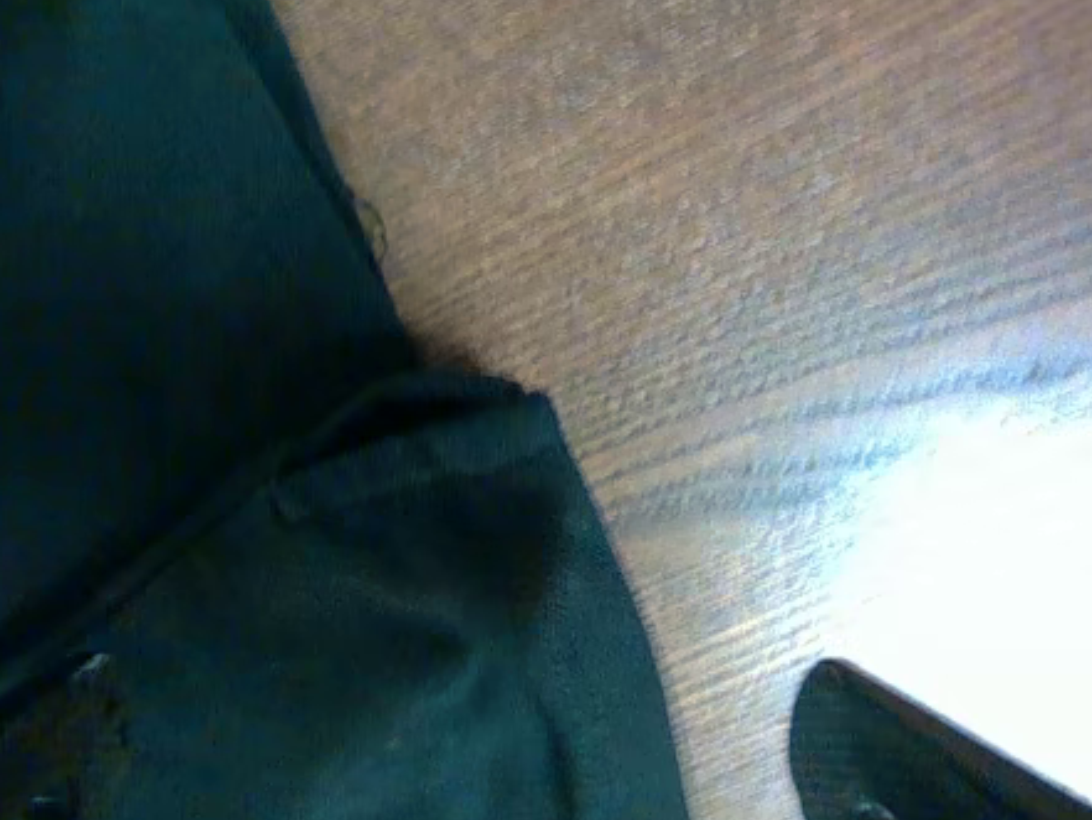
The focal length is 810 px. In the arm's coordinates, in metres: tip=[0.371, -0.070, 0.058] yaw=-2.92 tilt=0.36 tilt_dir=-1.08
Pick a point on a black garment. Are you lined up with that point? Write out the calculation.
Black garment: at (35, 320)
Spot straight below the gripper: (488, 559)
Gap right in the picture ≈ -0.094 m
Gap up in the picture ≈ 0.047 m
Picture right, in the arm's axes = (cos(yaw), sin(yaw)) = (cos(-2.92), sin(-2.92)) = (-0.976, -0.220)
Picture up, in the arm's axes = (-sin(yaw), cos(yaw)) = (0.220, -0.976)
Move = gap right × picture right + gap up × picture up = -0.094 × (-0.976, -0.220) + 0.047 × (0.220, -0.976) = (0.102, -0.025) m
Goal = tip + move = (0.371, -0.070) + (0.102, -0.025) = (0.473, -0.095) m
Distance to move = √(0.102² + (-0.025)²) = 0.105 m
Lined up (within 0.02 m)? 0.105 ≥ 0.02, so no
